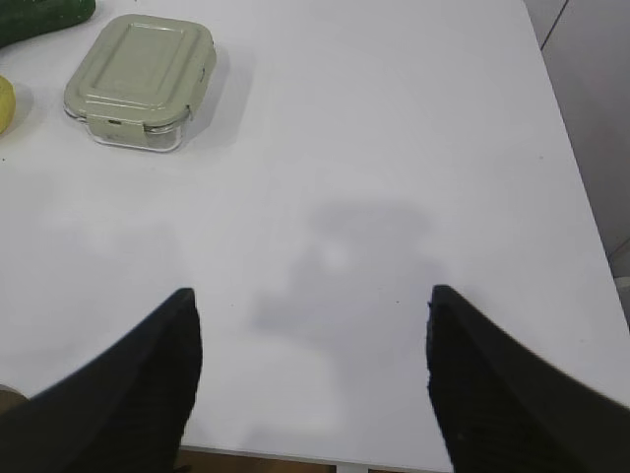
If air were blown at the lemon from the photo's middle outward, which way would the lemon be pushed, left or right?
A: right B: left
-> B
Would swinging the camera left bring the lemon closer to the middle of the image?
A: no B: yes
-> B
